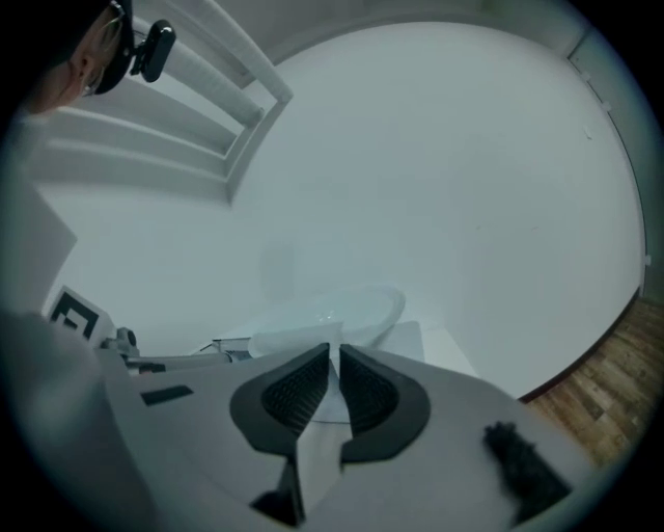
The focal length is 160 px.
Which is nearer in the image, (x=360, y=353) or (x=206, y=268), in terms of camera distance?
(x=360, y=353)

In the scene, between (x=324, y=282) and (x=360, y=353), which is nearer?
(x=360, y=353)

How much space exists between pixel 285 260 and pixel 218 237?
368 millimetres

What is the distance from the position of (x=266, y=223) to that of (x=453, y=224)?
0.762m

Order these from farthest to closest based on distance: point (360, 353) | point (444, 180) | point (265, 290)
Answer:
point (265, 290) > point (444, 180) > point (360, 353)

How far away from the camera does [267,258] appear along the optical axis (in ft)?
2.285

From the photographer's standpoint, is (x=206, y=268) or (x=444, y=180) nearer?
(x=444, y=180)

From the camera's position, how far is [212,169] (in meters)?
0.670

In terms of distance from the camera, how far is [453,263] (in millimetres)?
467

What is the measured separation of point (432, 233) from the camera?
0.482m

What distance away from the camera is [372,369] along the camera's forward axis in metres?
0.071

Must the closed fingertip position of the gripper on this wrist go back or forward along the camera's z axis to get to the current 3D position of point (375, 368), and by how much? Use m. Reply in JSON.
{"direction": "back", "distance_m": 0.035}

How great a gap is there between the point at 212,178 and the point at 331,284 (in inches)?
33.80

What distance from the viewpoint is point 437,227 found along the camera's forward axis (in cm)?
47.4

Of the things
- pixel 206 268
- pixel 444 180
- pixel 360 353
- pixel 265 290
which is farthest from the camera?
pixel 265 290

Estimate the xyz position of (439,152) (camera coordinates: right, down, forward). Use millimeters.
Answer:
(387, -416, 436)

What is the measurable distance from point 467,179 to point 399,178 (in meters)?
0.253

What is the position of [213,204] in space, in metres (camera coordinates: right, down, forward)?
(-0.614, -0.315, 0.656)

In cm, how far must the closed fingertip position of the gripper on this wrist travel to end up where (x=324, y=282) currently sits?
51.4

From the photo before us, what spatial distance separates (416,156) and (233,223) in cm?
90.4

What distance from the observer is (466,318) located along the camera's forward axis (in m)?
0.464

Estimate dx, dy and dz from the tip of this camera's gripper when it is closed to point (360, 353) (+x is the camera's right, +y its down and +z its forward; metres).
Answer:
(0.023, 0.001, -0.018)

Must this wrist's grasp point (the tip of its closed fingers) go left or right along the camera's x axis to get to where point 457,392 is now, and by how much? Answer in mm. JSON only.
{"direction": "right", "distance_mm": 56}

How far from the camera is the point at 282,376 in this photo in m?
0.063

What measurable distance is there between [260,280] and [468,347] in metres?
0.952

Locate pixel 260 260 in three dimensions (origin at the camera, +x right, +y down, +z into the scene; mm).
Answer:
(-347, -27, 709)

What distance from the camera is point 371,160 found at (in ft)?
1.692
